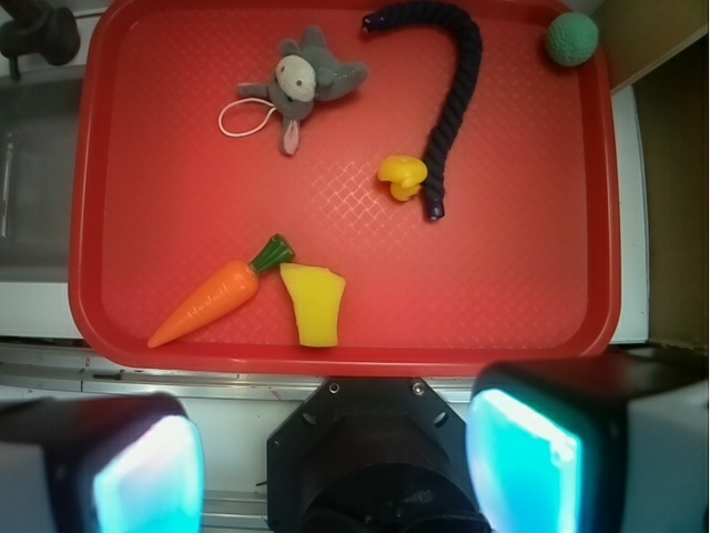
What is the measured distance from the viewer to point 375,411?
0.267 meters

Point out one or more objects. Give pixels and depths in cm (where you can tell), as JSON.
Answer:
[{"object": "small yellow duck", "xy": [403, 176], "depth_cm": 27.5}, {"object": "dark blue rope", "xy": [460, 91]}, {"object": "green ball", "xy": [570, 38], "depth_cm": 27.9}, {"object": "carrot", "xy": [210, 292], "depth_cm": 26.0}, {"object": "yellow wedge sponge", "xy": [311, 304], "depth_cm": 25.6}, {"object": "red tray", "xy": [111, 134], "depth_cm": 29.0}]

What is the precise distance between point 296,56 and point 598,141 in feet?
0.838

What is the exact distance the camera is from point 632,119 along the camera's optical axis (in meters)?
0.311

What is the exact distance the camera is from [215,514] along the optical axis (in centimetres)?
27.1

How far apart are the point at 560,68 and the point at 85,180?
40.8 centimetres

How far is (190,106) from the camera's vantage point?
294 millimetres

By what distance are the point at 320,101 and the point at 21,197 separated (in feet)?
0.873

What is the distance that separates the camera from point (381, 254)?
0.293 meters

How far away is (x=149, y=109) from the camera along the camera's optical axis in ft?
0.961

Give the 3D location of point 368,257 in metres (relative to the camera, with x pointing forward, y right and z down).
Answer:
(0.292, 0.025, -0.012)

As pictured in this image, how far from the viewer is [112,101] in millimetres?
292

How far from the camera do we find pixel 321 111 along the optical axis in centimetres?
29.7

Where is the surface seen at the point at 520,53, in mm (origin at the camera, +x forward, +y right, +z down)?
(304, 160, -190)

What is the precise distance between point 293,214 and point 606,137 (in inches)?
10.52
